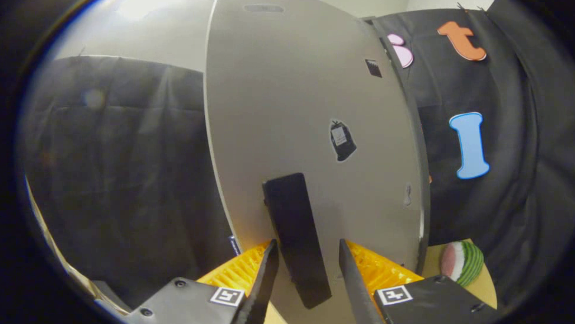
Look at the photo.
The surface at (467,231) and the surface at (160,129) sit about 166.0 centimetres from each other.
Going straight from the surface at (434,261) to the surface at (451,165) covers 47.2 centimetres.
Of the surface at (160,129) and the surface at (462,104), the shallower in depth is the surface at (462,104).
